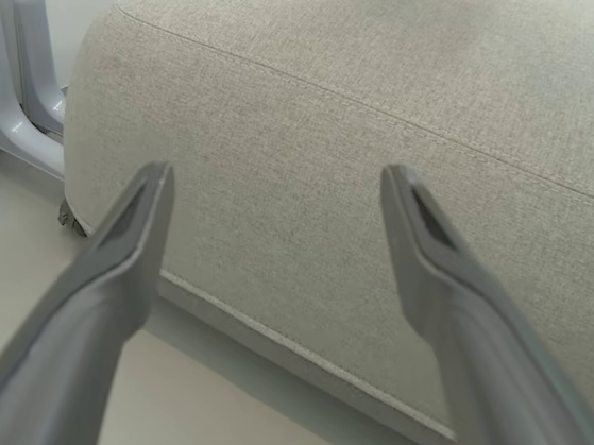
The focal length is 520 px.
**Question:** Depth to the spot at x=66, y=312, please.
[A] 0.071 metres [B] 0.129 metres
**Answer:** A

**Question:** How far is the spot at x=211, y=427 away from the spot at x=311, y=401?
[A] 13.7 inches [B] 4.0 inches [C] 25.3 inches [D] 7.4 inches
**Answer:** B

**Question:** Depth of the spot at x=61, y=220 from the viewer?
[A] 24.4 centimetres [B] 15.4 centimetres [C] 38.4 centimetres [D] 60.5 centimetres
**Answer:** D

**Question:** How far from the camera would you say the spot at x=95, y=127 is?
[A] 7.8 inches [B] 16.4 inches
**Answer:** B

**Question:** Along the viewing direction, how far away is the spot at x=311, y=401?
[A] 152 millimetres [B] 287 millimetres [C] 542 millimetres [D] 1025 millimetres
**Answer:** C

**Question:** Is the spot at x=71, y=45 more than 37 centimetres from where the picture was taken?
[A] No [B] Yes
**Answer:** B

